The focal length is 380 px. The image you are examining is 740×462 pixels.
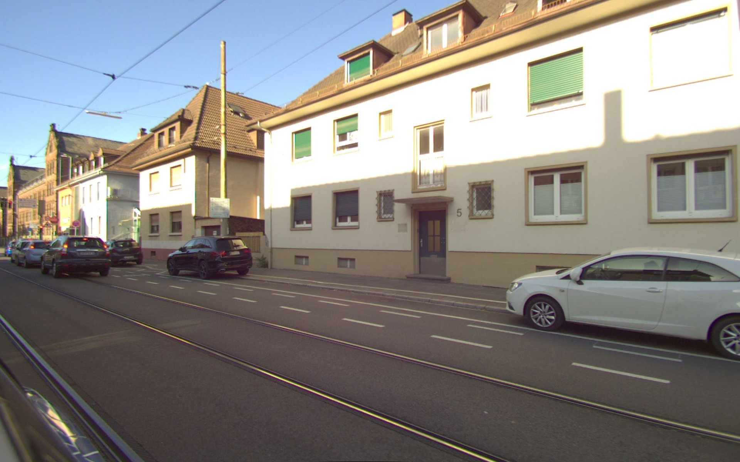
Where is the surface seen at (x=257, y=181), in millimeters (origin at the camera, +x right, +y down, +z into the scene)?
(-7430, -3273, 26717)

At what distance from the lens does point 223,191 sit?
20503 mm

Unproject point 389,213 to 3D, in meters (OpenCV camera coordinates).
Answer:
(0.92, -0.55, 13.75)

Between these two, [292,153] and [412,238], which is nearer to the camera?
[412,238]

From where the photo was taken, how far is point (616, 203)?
357 inches

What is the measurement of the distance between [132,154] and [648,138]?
4145 centimetres

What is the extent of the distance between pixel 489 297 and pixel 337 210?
7399mm

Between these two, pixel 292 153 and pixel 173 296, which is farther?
pixel 292 153

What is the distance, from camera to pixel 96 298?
32.4 feet

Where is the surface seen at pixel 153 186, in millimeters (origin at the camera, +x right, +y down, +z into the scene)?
(-15446, -3063, 28141)

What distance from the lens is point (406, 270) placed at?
13013mm

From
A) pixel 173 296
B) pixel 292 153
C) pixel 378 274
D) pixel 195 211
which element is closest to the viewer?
pixel 173 296

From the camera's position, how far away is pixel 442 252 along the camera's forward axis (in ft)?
40.8

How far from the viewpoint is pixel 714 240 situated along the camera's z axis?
7925mm

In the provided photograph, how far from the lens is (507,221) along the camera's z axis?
10.8m

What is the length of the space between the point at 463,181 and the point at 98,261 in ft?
47.4

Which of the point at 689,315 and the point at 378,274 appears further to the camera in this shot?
the point at 378,274

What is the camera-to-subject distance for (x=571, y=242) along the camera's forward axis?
381 inches

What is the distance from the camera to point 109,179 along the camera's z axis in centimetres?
3533

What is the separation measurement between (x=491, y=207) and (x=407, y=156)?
3.32 m

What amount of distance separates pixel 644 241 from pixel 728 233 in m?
1.38

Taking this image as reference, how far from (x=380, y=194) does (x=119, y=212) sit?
3215 centimetres

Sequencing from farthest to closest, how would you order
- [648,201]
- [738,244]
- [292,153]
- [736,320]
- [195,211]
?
[195,211] > [292,153] > [648,201] > [738,244] > [736,320]
